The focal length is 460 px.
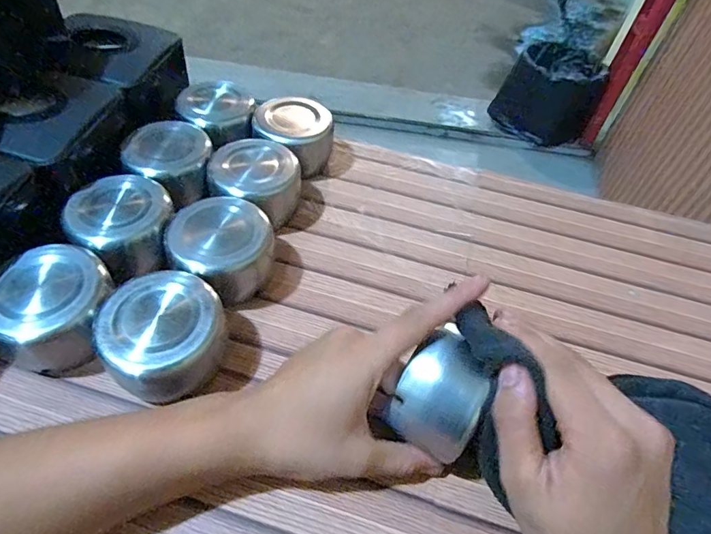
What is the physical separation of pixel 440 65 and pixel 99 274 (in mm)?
2403

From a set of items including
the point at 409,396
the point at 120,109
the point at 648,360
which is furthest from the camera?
the point at 120,109

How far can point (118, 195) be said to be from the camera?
0.36m

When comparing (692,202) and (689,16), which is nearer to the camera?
(692,202)

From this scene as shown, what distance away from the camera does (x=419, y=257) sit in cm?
42.2

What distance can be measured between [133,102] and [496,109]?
5.817ft

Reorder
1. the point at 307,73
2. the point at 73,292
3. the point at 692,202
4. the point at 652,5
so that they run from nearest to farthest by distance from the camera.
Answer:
1. the point at 73,292
2. the point at 692,202
3. the point at 652,5
4. the point at 307,73

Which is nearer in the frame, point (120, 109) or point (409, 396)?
point (409, 396)

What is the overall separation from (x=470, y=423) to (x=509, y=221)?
26.6 centimetres

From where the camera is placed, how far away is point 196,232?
35.4 centimetres

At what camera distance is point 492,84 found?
2236mm

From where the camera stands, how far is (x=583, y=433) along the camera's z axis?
0.729 feet

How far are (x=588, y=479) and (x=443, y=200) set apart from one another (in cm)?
31.1

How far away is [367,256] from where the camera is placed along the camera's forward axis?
419mm

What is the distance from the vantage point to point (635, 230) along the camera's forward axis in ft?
1.58

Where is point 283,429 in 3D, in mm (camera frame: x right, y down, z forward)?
(-40, 89, 250)

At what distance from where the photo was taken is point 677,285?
1.431ft

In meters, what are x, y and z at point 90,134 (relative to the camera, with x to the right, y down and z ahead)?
(-0.232, -0.116, 0.390)

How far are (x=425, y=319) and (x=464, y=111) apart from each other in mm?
1942

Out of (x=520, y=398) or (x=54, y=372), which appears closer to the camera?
(x=520, y=398)

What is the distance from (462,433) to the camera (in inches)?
10.22

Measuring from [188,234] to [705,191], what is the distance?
123.0 centimetres

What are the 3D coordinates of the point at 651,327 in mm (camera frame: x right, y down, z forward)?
(251, 51, 397)
